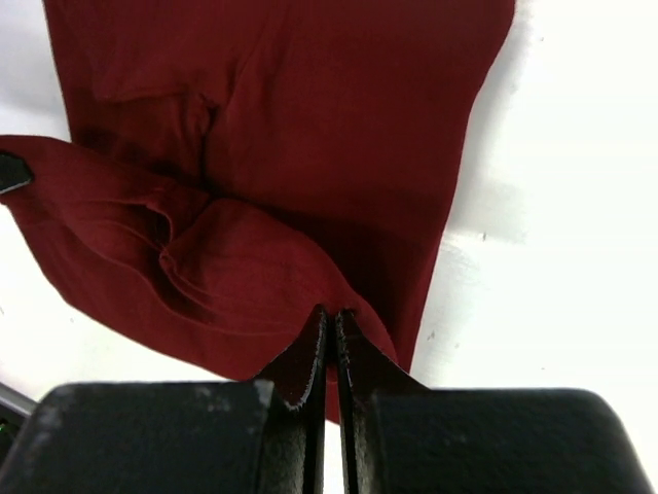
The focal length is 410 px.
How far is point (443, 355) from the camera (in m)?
0.225
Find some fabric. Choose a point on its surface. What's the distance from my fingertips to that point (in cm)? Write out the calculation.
Where the fingertips would meet: at (333, 302), depth ~ 14.9 cm
Fabric: at (257, 170), depth ~ 20.7 cm
Forward = object depth - fingertip depth = 20.7 - 14.9 = 5.8 cm
Right of the fingertips ~ -3.9 cm
Down from the fingertips ~ -6.0 cm
Straight-line distance = sqrt(forward**2 + right**2 + down**2) = sqrt(5.8**2 + (-3.9)**2 + (-6.0)**2) = 9.2 cm
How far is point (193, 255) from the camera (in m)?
0.194
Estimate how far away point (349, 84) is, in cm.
17.7
